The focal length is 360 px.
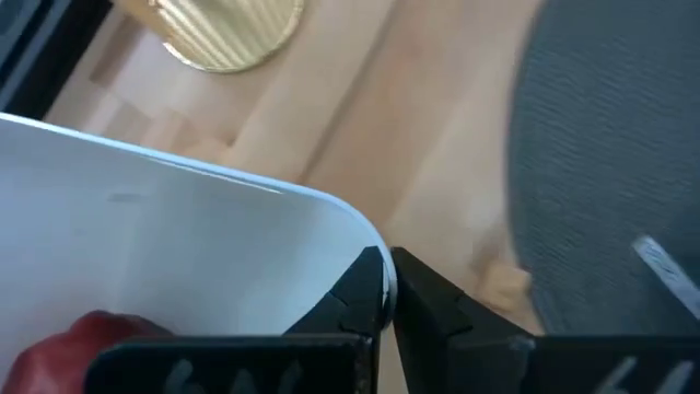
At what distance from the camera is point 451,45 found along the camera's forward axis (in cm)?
17.5

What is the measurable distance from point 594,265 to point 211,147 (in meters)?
0.196

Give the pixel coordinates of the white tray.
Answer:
(164, 252)

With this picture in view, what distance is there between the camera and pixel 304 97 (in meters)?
0.178

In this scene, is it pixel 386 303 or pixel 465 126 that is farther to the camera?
pixel 465 126

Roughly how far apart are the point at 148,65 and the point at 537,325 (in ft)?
0.770

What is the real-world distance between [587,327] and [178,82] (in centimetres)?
23.5

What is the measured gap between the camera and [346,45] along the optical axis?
178 mm

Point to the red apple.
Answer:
[76, 345]

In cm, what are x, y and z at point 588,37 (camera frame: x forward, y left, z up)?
(16.9, -11.4, 7.9)

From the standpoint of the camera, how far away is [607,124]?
16.8 cm

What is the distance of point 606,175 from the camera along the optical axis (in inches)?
6.58

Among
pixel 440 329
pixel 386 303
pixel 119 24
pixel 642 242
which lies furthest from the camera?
pixel 119 24

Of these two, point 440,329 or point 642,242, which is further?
point 642,242

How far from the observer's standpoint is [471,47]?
0.571 feet

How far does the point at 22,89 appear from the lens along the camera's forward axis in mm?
177

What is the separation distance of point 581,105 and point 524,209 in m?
0.057

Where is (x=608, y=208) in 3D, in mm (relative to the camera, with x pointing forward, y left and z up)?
(167, -121, -4)

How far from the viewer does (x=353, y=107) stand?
0.177 m
